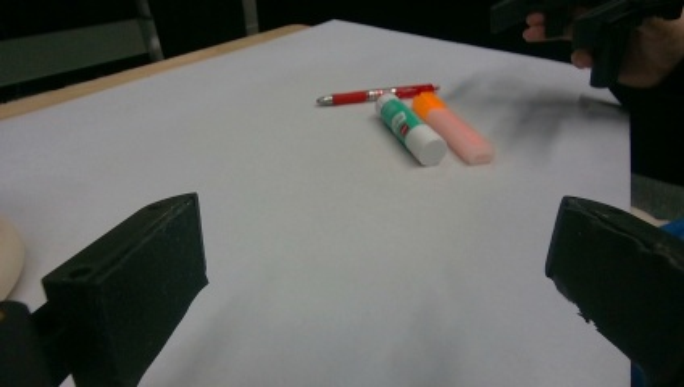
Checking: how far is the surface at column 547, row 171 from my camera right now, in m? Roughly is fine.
About 0.29 m

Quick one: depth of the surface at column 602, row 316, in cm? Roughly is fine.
About 7 cm

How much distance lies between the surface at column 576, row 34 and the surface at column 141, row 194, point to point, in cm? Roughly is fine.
About 35 cm

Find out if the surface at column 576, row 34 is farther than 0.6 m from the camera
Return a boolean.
False

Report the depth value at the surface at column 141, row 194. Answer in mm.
About 249 mm

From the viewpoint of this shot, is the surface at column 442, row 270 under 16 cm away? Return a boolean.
False

